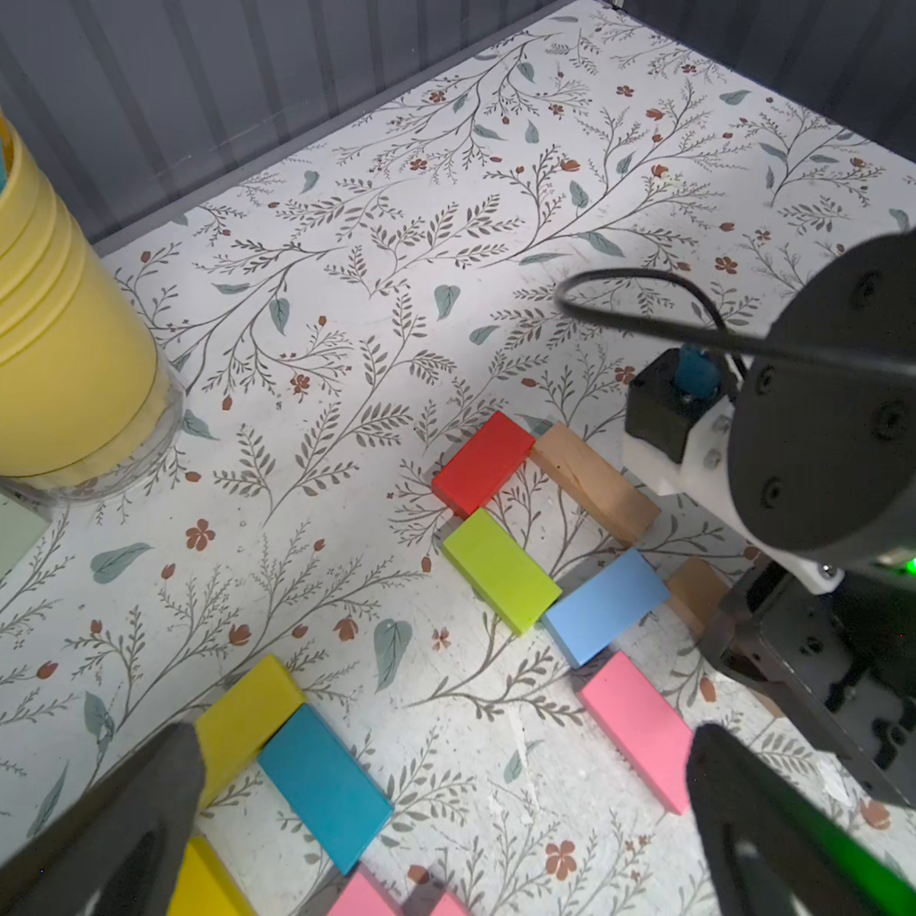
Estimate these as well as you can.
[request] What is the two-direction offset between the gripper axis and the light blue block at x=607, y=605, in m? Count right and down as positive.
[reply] (0.084, 0.093)
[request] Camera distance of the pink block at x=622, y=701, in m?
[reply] 0.240
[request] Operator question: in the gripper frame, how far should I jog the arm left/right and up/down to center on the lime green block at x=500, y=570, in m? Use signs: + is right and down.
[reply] (0.031, 0.083)
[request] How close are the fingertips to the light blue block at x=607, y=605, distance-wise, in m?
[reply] 0.185
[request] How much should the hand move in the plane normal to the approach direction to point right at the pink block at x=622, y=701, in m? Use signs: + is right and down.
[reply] (0.085, 0.116)
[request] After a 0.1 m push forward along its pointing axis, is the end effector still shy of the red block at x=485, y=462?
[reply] yes
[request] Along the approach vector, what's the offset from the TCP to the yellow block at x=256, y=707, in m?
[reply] 0.103
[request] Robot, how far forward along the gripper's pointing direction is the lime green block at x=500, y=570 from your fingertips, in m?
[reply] 0.152
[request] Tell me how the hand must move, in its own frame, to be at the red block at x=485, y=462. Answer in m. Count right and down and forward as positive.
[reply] (0.025, 0.049, 0.199)
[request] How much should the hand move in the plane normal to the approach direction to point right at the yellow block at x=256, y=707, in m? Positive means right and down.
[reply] (-0.087, 0.120)
